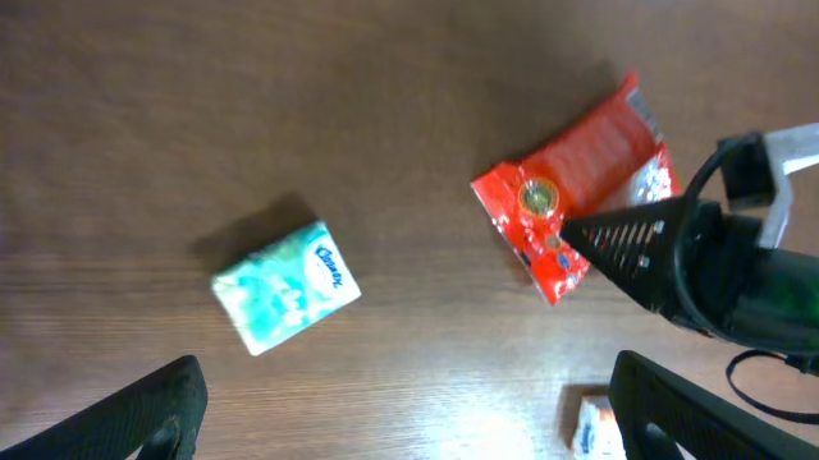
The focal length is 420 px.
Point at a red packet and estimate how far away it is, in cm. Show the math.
Position in the image: (602, 170)
Edges: (511, 244), (661, 142)
Apparent size = √((661 − 511)² + (244 − 142)²) = 181 px
True size ≈ 14.0 cm
Depth = focal length × true size ÷ apparent size = 420 × 14.0 ÷ 181 = 32.5 cm
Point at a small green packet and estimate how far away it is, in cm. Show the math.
Position in the image: (291, 283)
Edges: (232, 318), (340, 257)
Apparent size = √((340 − 232)² + (318 − 257)²) = 124 px
True size ≈ 7.1 cm
Depth = focal length × true size ÷ apparent size = 420 × 7.1 ÷ 124 = 24.0 cm
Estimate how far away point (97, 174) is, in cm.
23.7
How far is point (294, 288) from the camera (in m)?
0.246
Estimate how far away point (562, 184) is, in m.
0.298
